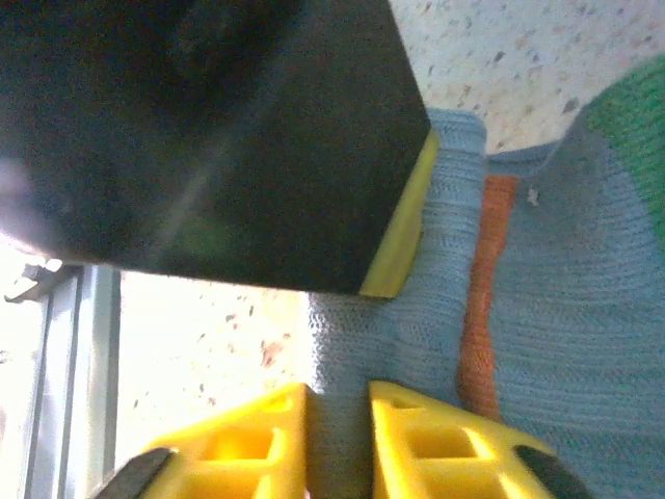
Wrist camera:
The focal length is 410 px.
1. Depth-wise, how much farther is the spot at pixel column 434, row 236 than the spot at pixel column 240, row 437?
22 mm
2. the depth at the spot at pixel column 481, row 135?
95 mm
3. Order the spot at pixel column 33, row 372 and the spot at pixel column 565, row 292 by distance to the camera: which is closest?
the spot at pixel column 565, row 292
